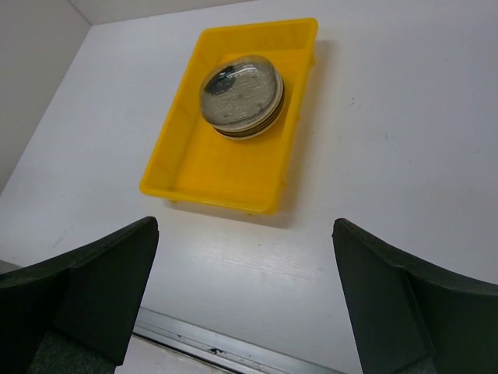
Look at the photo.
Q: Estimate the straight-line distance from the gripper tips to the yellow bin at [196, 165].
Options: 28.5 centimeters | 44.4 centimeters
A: 44.4 centimeters
